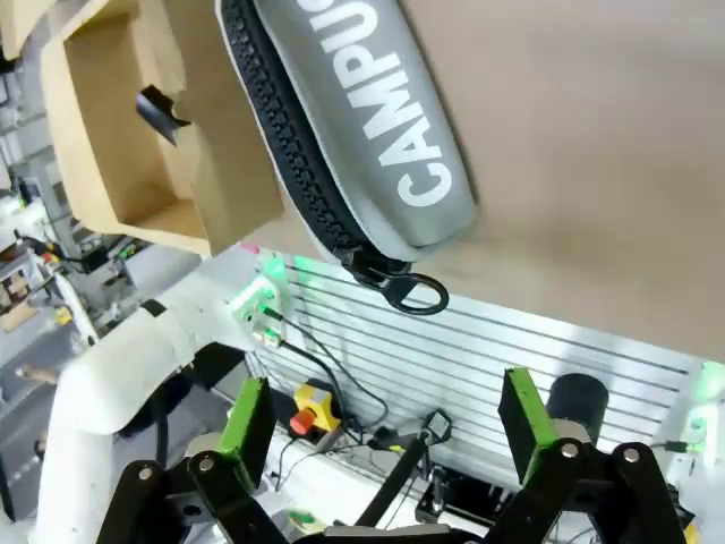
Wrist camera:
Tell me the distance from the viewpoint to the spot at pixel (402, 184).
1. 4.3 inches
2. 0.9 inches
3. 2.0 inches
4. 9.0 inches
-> 4
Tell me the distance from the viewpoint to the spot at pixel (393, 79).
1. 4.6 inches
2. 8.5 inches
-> 2
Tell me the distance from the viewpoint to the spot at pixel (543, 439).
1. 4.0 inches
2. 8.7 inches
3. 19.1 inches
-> 1
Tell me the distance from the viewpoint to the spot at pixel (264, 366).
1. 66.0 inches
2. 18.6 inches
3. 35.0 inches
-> 3
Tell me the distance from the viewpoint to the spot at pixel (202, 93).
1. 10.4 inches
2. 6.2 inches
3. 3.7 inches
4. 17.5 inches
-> 1
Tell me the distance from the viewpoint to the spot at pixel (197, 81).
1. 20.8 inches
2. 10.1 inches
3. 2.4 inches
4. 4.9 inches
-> 2
